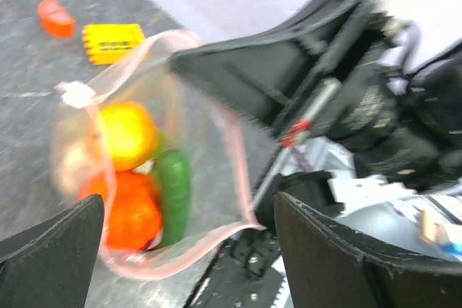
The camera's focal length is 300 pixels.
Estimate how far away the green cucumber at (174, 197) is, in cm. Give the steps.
Actual span: about 2.6 cm
Opposite edges: (160, 199), (191, 196)
Apparent span = sqrt((191 - 160)^2 + (199 - 196)^2) = 31 px
Depth = focal length * actual span / apparent span = 300 * 2.6 / 31 = 25.2 cm
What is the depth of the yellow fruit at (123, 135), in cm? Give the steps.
Actual span: about 5.1 cm
Opposite edges: (110, 156), (143, 107)
Apparent span = sqrt((143 - 110)^2 + (156 - 107)^2) = 59 px
Depth = focal length * actual span / apparent span = 300 * 5.1 / 59 = 25.9 cm
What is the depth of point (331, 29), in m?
0.18
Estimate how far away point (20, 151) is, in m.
0.43
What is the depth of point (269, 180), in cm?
57.5
